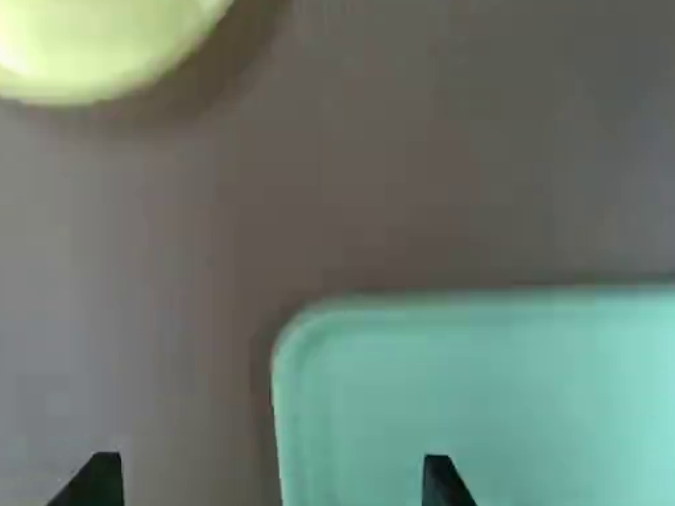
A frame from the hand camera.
Move the jaws to point at the yellow plate at x=61, y=38: how far each way? A rough figure will do.

Left 0.10 meters; up 0.16 meters.

Looking down the gripper's axis, how far ahead of the tips is the green tray at x=571, y=401? A rough figure will do.

0.08 meters.

How far should you strafe to line up with the green tray at x=571, y=401? A rough figure will do.

Right 0.13 meters.

how far ahead of the gripper tips is the yellow plate at x=61, y=38 along its axis
A rough figure will do.

0.10 meters.

